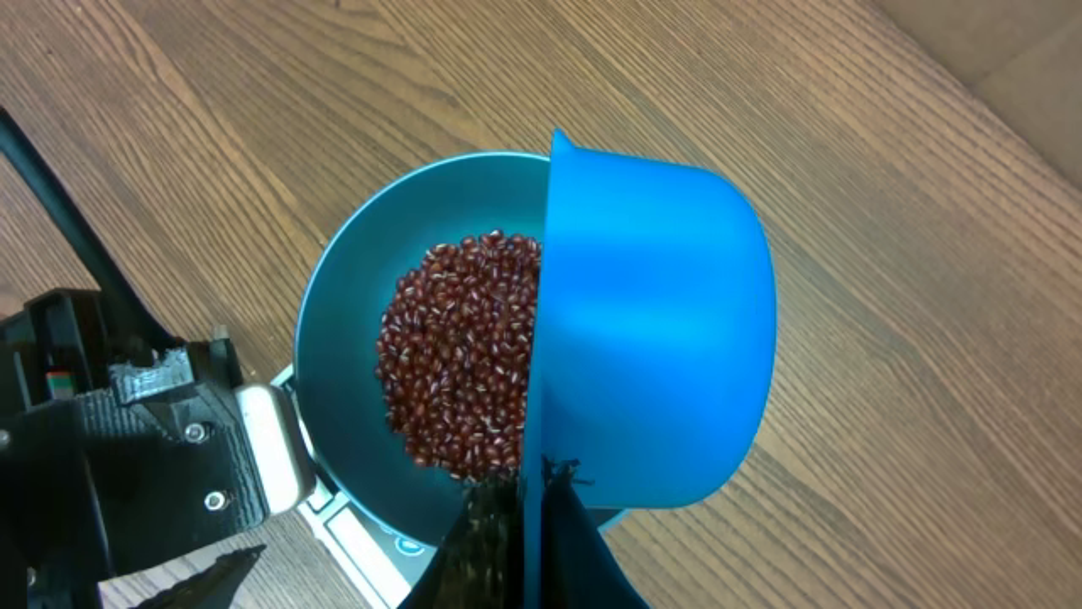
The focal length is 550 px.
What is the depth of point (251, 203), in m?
0.342
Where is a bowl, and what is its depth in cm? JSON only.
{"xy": [347, 340], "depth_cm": 25.8}
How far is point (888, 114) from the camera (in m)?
0.351
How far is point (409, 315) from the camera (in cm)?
27.6
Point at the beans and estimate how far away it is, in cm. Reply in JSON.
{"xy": [459, 373], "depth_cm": 26.9}
